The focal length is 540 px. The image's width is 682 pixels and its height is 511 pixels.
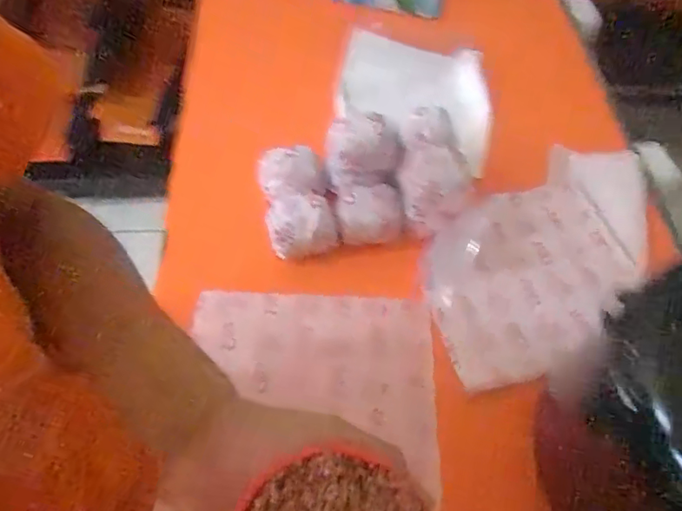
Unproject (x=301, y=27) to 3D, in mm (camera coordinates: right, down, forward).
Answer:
(-83, -481, 1114)

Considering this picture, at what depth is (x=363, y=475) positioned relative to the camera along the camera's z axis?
0.241 meters

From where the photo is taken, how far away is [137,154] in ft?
5.309

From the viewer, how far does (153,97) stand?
58.43 inches

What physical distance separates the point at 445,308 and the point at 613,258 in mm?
222

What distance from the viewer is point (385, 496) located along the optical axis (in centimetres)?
23.4

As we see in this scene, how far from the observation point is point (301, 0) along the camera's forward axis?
1.067m

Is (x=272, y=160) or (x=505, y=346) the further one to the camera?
(x=272, y=160)

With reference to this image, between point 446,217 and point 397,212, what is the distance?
0.214 feet

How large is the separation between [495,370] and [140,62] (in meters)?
1.124

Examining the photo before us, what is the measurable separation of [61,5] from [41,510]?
47.59 inches

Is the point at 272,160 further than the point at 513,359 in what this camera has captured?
Yes

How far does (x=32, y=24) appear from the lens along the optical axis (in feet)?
4.211

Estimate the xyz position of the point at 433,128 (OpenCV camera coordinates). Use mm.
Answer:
(118, -163, 677)

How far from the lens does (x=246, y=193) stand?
1486 mm

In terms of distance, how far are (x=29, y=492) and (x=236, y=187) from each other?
1.113 m

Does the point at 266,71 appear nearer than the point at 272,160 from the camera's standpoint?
No

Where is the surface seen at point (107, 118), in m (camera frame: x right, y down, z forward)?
(-0.676, -0.400, 1.576)

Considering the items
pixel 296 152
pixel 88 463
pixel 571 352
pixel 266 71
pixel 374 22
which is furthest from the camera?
pixel 266 71

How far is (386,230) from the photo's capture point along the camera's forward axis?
27.06 inches

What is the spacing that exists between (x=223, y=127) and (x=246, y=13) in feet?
1.030

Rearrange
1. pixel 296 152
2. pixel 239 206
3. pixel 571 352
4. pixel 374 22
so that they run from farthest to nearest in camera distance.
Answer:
pixel 239 206 → pixel 374 22 → pixel 296 152 → pixel 571 352

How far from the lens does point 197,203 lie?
1483 mm
